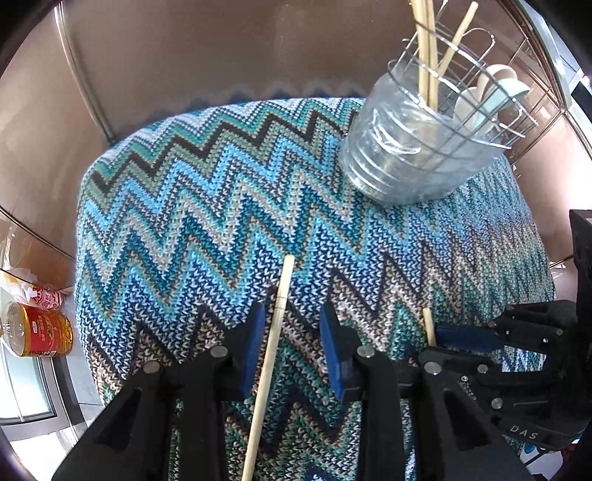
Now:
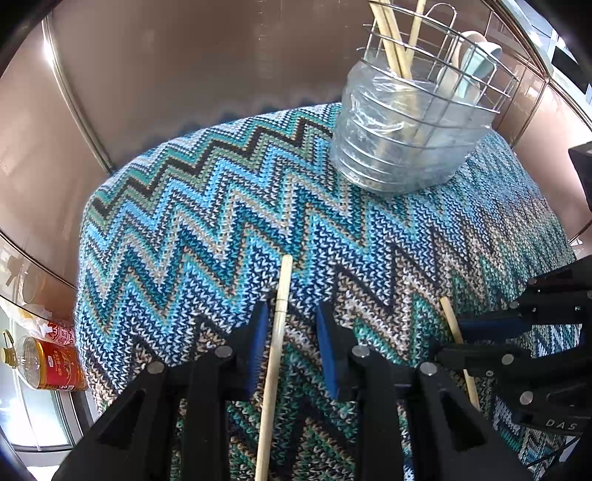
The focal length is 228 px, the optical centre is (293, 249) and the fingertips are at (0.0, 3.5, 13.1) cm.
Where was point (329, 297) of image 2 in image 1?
[324, 297]
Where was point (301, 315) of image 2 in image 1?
[297, 312]
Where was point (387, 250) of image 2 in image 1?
[380, 259]
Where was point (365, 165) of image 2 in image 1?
[372, 176]
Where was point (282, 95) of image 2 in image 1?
[296, 82]
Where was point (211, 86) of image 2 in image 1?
[227, 66]
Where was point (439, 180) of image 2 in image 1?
[437, 195]
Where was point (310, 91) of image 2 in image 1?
[325, 81]
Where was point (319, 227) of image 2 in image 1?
[320, 230]
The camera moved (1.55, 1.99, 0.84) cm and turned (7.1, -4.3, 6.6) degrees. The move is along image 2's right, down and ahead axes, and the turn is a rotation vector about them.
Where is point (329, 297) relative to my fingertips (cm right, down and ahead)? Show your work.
Match in image 1: (324, 297)
Lens distortion: small
Corrected for the turn = (324, 297) rotated by (-7.1, 4.3, -6.6) degrees = (350, 323)
Shift in y = 323 - 297 = 26 px
Pixels from centre = 323 - 249 = 74 px
Depth = (focal length · move down - pixels from centre · move ahead) / shift = (228 · 1.99 - 74 · 0.84) / 26 = (453.72 - 62.16) / 26 = 391.56 / 26 = 15.1 cm
Right of the camera ≈ 2.5 cm
Down from the camera ≈ 3.3 cm
Offset = (right, down, depth) - fingertips = (2.5, 3.3, 15.1) - (0.0, 3.5, 13.1) = (2.5, -0.2, 2.0) cm
Would the fingertips close on that exact spot? no
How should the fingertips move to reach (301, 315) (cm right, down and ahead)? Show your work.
Match in image 1: (297, 312)
Lens distortion: small
Corrected for the turn = (297, 312) rotated by (-7.1, 4.3, -6.6) degrees = (324, 342)
Shift in y = 342 - 315 = 27 px
Pixels from centre = 342 - 249 = 93 px
Depth = (focal length · move down - pixels from centre · move ahead) / shift = (228 · 1.99 - 93 · 0.84) / 27 = (453.72 - 78.12) / 27 = 375.6 / 27 = 13.9 cm
Right of the camera ≈ 0.5 cm
Down from the camera ≈ 4.2 cm
Offset = (right, down, depth) - fingertips = (0.5, 4.2, 13.9) - (0.0, 3.5, 13.1) = (0.5, 0.7, 0.8) cm
Would the fingertips close on that exact spot? maybe
